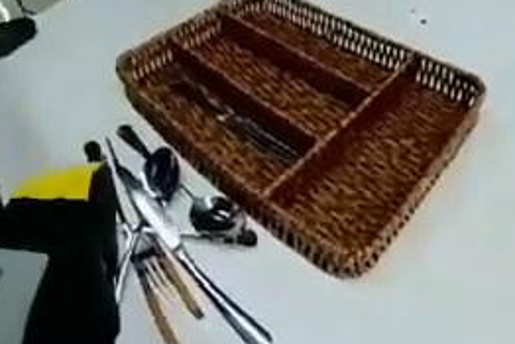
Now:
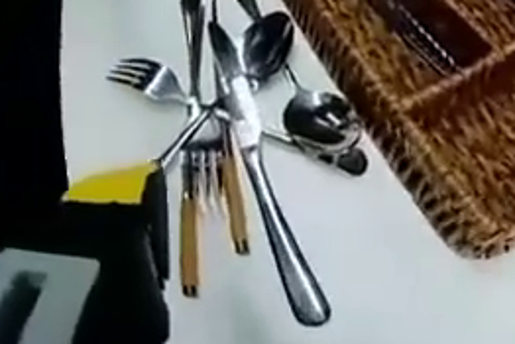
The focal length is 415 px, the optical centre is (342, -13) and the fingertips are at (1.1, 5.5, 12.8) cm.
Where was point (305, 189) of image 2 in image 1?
[223, 264]
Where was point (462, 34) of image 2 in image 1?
[294, 133]
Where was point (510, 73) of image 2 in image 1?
[339, 150]
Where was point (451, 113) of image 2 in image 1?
[302, 189]
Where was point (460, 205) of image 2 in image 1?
[321, 245]
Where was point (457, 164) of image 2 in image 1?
[316, 221]
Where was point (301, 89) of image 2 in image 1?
[196, 198]
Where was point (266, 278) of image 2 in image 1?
[221, 328]
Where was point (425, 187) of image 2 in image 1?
[298, 241]
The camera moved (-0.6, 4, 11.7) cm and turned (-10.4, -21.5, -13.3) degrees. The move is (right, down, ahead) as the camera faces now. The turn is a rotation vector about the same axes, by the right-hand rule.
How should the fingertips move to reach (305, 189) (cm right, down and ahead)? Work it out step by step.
In image 1: (223, 264)
Lens distortion: too large to triangulate
Depth by eye: about 22.5 cm
Right of the camera: about -2.2 cm
Down from the camera: about 12.0 cm
From the fingertips = (right, down, depth) - fingertips = (-2.2, 12.0, 22.5) - (1.1, 5.5, 12.8) = (-3.3, 6.5, 9.7) cm
Is that point where the fingertips would close? no
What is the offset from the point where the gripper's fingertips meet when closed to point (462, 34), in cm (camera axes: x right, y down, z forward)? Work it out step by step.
In image 1: (294, 133)
Lens distortion: too large to triangulate
Depth by eye: about 27.8 cm
Right of the camera: about 8.3 cm
Down from the camera: about 3.2 cm
From the fingertips = (right, down, depth) - fingertips = (8.3, 3.2, 27.8) - (1.1, 5.5, 12.8) = (7.2, -2.3, 15.0) cm
Is that point where the fingertips would close? no
